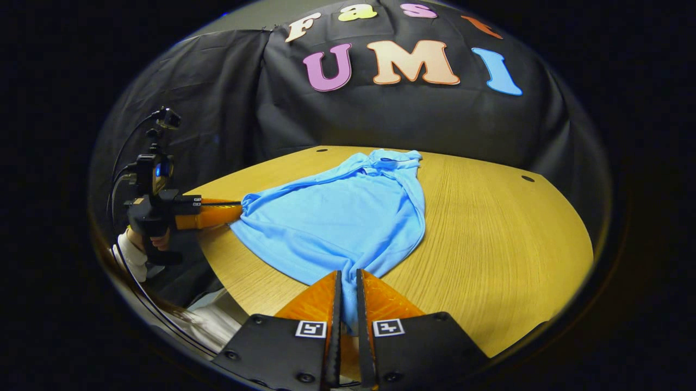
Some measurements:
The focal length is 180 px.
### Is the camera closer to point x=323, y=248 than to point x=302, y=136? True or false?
true

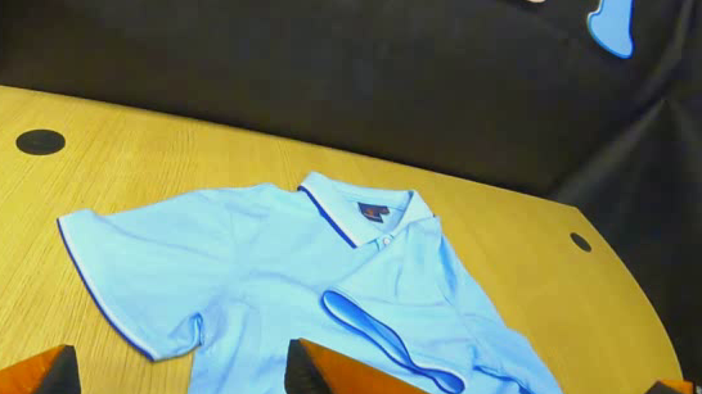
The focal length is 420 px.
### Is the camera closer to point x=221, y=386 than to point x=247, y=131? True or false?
true

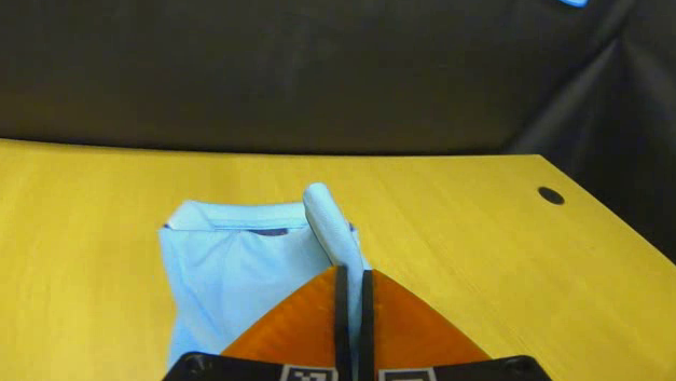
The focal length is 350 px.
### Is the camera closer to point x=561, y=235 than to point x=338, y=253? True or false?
false

